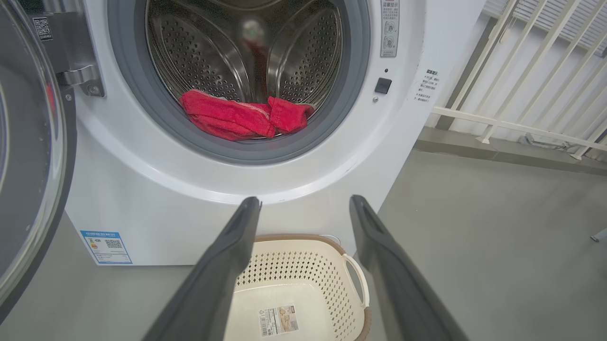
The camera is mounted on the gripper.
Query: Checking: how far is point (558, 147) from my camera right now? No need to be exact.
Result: 160 centimetres
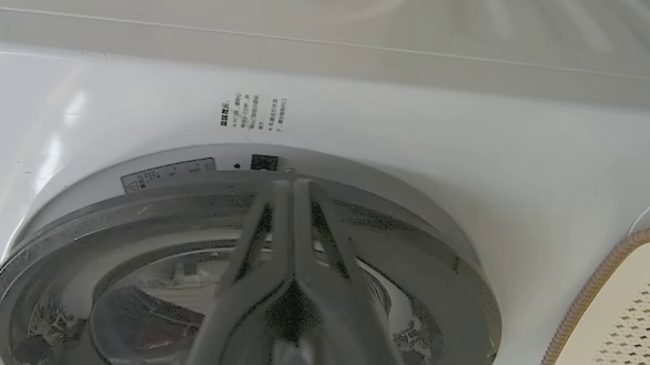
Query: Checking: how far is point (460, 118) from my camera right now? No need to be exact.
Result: 42 centimetres
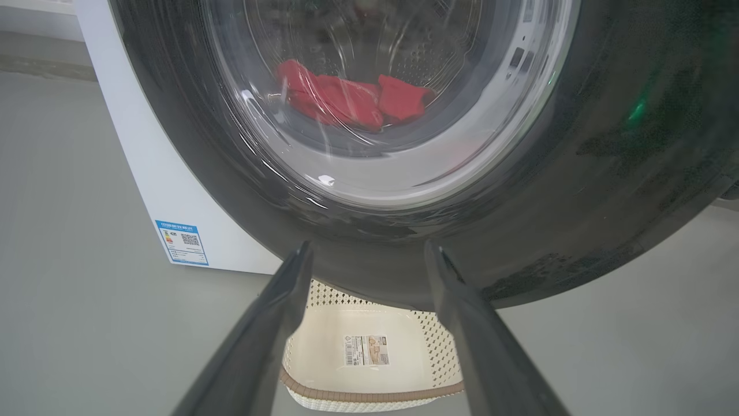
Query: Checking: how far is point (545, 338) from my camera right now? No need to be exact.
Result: 63 centimetres
